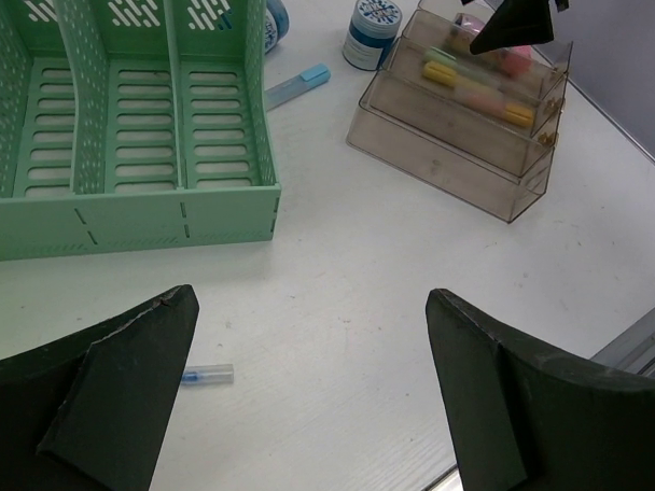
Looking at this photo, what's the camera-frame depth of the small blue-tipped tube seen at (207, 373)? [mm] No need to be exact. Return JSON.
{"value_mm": 359}
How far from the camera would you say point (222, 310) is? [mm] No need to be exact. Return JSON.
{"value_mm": 390}
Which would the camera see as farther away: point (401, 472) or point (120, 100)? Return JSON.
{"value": "point (120, 100)"}
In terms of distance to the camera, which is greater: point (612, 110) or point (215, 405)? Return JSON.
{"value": "point (612, 110)"}
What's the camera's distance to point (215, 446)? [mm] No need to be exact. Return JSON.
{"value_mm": 336}
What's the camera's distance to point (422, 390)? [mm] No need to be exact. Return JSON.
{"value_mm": 392}
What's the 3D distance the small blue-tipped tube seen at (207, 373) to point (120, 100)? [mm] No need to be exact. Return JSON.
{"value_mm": 328}
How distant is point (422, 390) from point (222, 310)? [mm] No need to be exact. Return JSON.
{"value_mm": 200}
